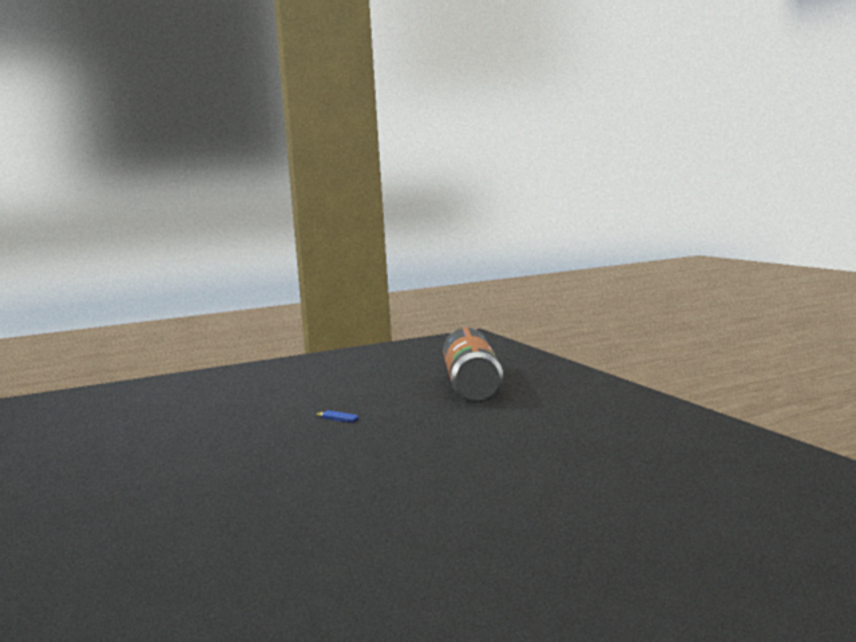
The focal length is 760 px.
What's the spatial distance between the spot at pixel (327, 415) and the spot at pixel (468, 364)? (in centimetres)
14.9
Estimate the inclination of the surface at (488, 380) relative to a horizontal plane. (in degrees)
90
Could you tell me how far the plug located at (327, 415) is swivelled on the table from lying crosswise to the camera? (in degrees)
32
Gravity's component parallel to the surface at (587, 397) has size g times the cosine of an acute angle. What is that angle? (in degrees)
90
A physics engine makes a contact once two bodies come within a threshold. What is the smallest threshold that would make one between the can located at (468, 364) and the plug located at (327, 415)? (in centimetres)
10.1
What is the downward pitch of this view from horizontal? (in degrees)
11
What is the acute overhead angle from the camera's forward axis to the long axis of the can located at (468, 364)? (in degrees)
2
